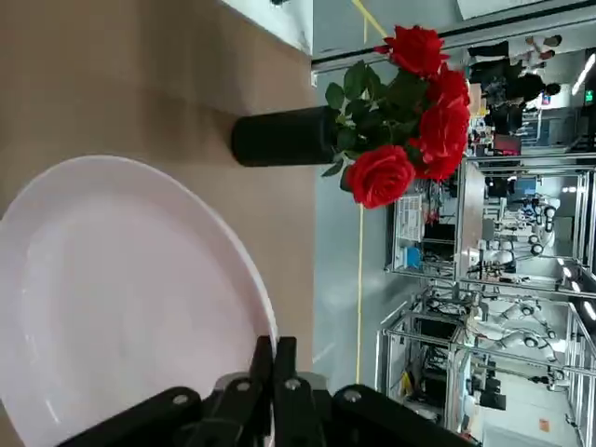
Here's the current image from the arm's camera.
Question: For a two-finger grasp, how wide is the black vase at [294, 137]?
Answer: 8.9 cm

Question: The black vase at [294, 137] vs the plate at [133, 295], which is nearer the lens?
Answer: the plate

